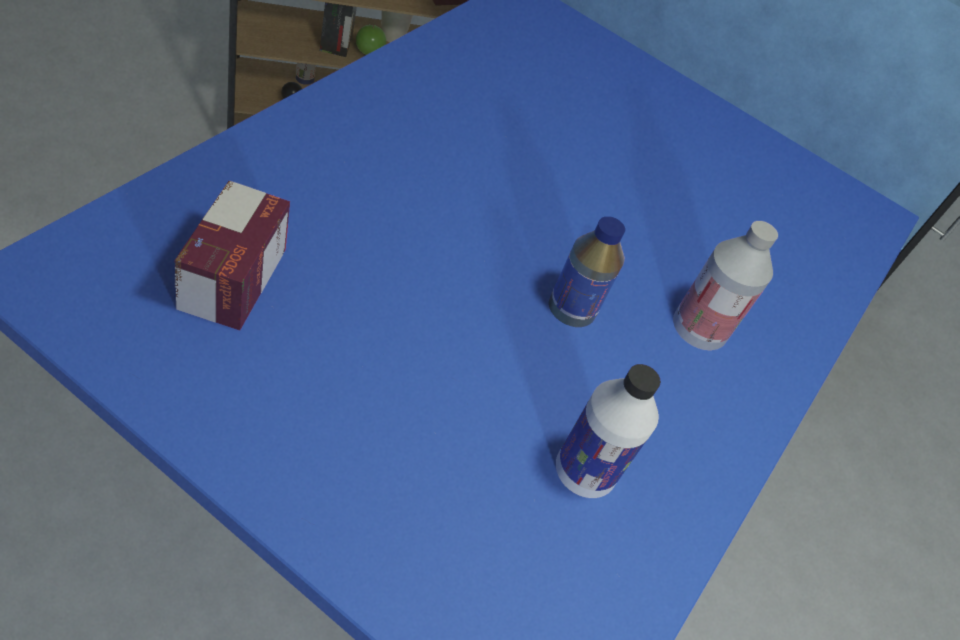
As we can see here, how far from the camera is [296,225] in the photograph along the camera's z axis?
1024 millimetres

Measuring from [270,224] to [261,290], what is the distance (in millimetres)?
77

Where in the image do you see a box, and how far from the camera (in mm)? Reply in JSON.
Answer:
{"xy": [231, 255], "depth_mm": 874}

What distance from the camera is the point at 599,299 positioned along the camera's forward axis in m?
0.993

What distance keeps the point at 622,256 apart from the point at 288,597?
41.24 inches

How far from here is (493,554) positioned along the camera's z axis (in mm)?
821

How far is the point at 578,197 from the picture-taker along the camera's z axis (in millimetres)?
1173

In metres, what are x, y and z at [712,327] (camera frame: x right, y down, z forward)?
(0.266, 0.009, 1.019)

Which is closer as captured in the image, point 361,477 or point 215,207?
point 361,477

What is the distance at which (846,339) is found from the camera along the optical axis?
1119mm

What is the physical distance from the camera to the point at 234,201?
920mm

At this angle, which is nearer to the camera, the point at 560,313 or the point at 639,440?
the point at 639,440

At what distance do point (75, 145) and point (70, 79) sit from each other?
268mm

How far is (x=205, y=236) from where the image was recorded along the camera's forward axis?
882 mm

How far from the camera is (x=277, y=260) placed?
3.195ft

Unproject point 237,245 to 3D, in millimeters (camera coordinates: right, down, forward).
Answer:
(-240, -74, 884)

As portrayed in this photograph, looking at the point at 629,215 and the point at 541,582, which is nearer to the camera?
the point at 541,582

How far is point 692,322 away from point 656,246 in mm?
153
